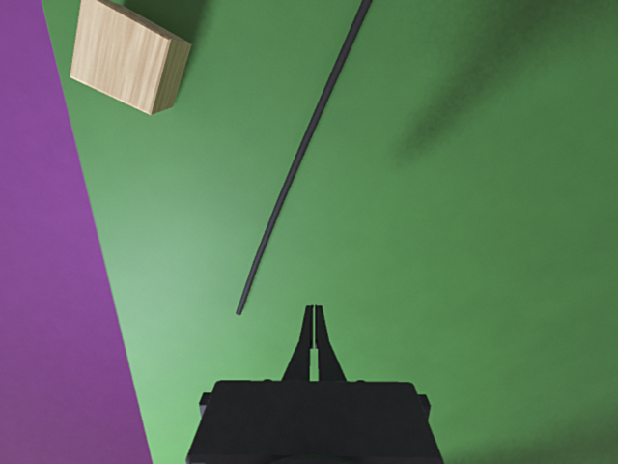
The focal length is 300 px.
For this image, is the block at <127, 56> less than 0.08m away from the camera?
Nope.
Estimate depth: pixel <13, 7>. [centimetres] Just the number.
83.7
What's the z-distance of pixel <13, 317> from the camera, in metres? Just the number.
1.358
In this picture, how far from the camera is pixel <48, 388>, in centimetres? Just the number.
160.4
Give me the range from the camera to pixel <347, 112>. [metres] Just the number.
0.202
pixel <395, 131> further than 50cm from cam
Nope.
